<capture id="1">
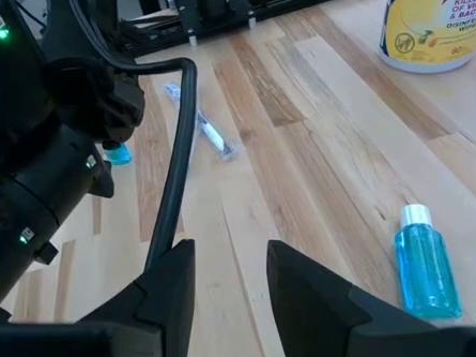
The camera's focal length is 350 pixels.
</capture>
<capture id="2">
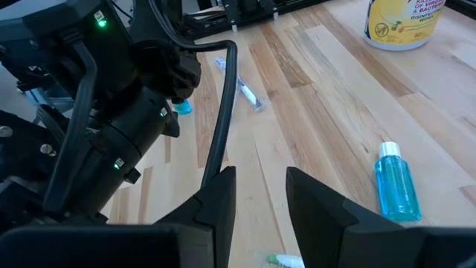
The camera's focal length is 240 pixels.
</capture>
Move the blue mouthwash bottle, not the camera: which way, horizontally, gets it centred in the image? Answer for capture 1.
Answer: Left
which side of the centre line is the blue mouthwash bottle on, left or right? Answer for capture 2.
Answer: Right
